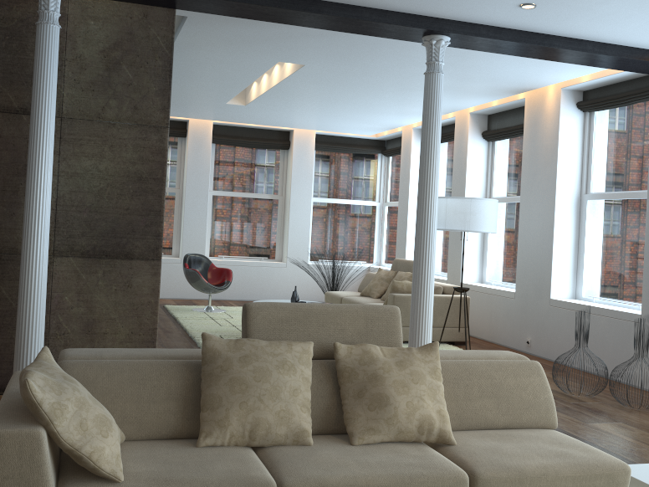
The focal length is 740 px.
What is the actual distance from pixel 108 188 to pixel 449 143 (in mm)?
7066

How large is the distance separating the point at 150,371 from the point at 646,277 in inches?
206

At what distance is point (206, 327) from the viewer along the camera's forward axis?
9.09m

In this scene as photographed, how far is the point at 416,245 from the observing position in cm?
596

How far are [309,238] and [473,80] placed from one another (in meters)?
5.61

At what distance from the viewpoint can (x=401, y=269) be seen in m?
10.2

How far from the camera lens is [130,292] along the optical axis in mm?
5522

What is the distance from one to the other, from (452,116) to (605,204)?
3.23 meters

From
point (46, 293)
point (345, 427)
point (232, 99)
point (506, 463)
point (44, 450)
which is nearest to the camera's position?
point (44, 450)

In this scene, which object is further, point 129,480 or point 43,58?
point 43,58

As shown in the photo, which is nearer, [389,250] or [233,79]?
[233,79]

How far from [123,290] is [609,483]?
11.9ft

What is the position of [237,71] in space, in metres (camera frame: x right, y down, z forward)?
(-0.96, -1.91, 8.17)

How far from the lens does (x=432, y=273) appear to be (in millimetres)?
5953

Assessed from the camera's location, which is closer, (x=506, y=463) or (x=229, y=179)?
(x=506, y=463)

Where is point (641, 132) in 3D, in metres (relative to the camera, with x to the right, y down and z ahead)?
(3.20, -1.12, 7.51)

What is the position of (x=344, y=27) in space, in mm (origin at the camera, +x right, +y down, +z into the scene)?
(154, -1698, 5777)

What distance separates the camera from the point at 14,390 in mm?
2978

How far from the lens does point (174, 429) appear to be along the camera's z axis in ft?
10.2

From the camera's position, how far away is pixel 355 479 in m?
2.84

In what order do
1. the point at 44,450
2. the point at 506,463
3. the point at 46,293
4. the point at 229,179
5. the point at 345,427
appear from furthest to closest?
1. the point at 229,179
2. the point at 46,293
3. the point at 345,427
4. the point at 506,463
5. the point at 44,450

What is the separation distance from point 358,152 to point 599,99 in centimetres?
606

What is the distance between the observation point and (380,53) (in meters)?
6.99
